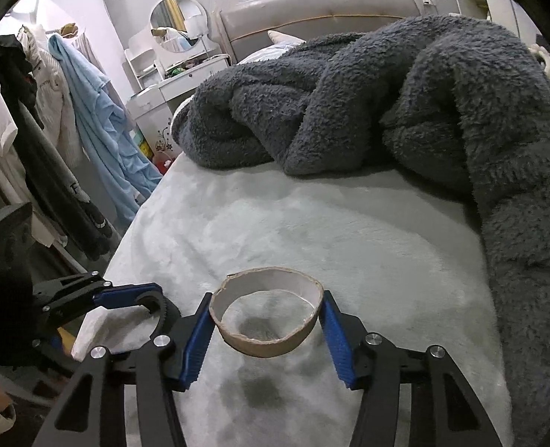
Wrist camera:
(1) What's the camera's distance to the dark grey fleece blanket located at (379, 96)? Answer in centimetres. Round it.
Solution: 15
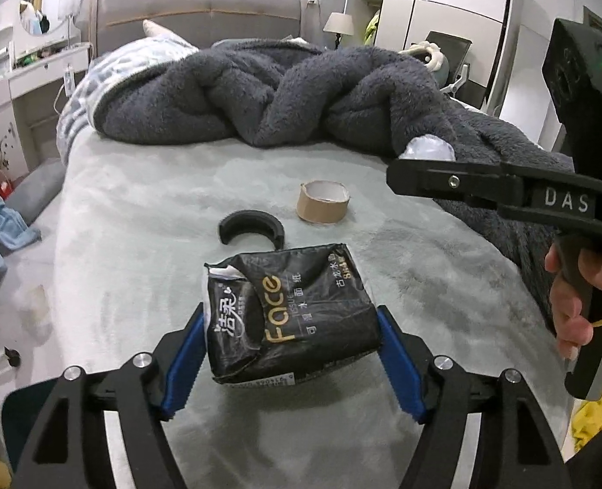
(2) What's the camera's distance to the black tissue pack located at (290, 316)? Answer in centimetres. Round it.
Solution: 10
